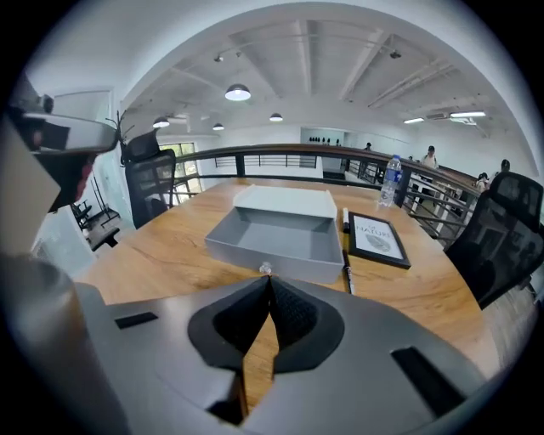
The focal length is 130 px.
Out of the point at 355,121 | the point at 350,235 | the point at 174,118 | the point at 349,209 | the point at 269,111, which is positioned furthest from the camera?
the point at 269,111

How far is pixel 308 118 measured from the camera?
4735mm

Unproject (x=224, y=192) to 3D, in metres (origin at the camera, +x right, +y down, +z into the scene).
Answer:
(-0.243, -0.114, 0.618)

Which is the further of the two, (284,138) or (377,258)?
(284,138)

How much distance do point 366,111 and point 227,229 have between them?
675.3 centimetres

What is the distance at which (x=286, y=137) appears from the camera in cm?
550.5

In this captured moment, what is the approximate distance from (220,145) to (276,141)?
10.149ft

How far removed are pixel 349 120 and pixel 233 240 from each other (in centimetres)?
657.3

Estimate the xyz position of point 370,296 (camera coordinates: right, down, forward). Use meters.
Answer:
(0.167, 0.140, 0.167)

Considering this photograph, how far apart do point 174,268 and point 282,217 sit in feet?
0.897

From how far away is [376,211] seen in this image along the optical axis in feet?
1.443

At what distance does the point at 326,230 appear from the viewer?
30.8 centimetres

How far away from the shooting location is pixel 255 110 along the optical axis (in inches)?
193.16

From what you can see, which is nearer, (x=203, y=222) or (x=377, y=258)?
(x=377, y=258)

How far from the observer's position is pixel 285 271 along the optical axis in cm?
21.0

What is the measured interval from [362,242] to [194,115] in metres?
6.517

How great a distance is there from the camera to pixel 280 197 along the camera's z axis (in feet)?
1.149

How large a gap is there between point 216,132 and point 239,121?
4.778 ft

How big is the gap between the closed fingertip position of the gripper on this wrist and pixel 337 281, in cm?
17.0

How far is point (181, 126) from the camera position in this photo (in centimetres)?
389.1

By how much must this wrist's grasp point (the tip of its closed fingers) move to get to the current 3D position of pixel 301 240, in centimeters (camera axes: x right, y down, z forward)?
(7.4, 0.7, 19.0)

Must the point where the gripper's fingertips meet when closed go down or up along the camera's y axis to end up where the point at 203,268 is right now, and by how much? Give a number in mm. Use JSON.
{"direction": "down", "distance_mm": 56}

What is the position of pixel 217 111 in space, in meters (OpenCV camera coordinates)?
(-2.592, -4.804, 4.709)

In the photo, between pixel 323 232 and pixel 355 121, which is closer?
pixel 323 232

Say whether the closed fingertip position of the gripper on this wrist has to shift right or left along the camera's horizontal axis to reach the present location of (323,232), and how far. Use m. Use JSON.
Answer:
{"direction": "right", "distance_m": 0.136}

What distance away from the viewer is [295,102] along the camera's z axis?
4382mm

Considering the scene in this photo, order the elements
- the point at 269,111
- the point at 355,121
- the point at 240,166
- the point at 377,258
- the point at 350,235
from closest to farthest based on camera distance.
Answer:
the point at 377,258
the point at 350,235
the point at 240,166
the point at 355,121
the point at 269,111
